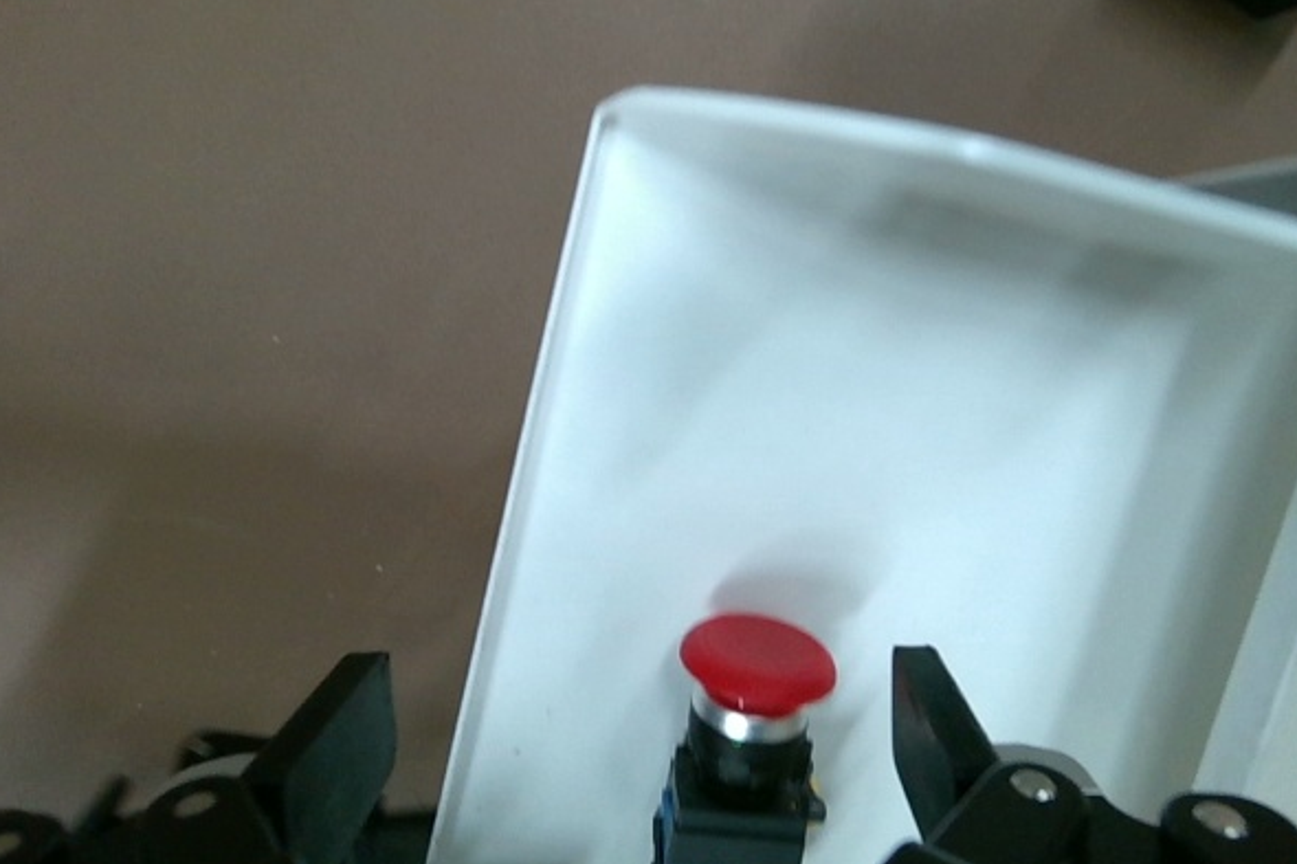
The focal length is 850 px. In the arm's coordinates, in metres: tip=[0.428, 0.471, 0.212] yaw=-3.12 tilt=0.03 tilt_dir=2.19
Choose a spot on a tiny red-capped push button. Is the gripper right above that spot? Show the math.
Tiny red-capped push button: pixel (755, 667)
Spot straight below the gripper: (650, 549)
Gap right in the picture ≈ 0.025 m
Gap up in the picture ≈ -0.019 m
Picture right, in the arm's axes = (cos(yaw), sin(yaw)) = (cos(-3.12), sin(-3.12)) = (-1.000, -0.022)
Picture up, in the arm's axes = (-sin(yaw), cos(yaw)) = (0.022, -1.000)
Move = gap right * picture right + gap up * picture up = 0.025 * (-1.000, -0.022) + (-0.019) * (0.022, -1.000) = (-0.025, 0.018) m
New position = tip + move = (0.428, 0.471) + (-0.025, 0.018) = (0.403, 0.489) m
Distance to move = sqrt((-0.025)^2 + 0.018^2) = 0.031 m
Lined up (within 0.02 m)? 0.031 >= 0.02, so no
